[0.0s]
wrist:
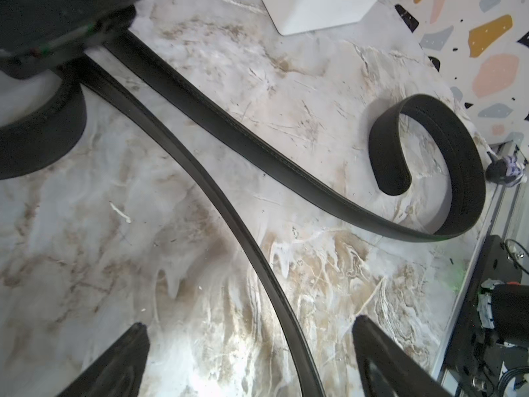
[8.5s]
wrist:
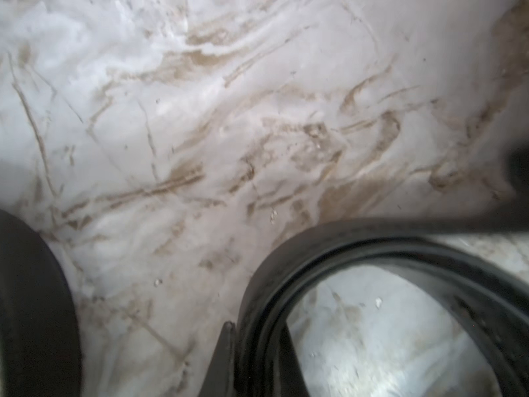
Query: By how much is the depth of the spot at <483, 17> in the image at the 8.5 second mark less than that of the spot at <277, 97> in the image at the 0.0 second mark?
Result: 11.1 centimetres
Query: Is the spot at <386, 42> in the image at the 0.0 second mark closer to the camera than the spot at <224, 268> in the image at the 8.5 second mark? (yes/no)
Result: no
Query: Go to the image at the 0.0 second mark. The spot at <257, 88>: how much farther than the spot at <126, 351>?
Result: roughly 15.2 centimetres
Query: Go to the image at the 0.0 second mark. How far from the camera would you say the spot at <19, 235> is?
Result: roughly 11.8 centimetres
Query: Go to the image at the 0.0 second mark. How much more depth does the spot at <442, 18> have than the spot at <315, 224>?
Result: roughly 21.2 centimetres
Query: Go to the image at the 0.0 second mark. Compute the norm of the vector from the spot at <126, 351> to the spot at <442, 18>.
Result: roughly 60.9 centimetres
